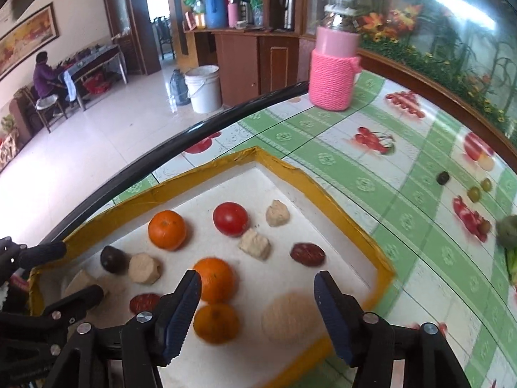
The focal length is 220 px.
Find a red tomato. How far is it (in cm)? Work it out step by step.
Pixel: (230, 219)
Opposite edges: (219, 231), (243, 207)
Apparent size = sqrt((243 - 219)^2 + (231 - 207)^2) = 34 px
Real size ≈ 2.9 cm
Distance from the camera = focal length * real size / apparent size = 220 * 2.9 / 34 = 18.8 cm
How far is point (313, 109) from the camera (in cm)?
33.2
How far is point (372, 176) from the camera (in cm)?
24.1
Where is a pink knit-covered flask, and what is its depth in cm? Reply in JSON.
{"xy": [334, 71], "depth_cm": 26.7}
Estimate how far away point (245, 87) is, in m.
1.333
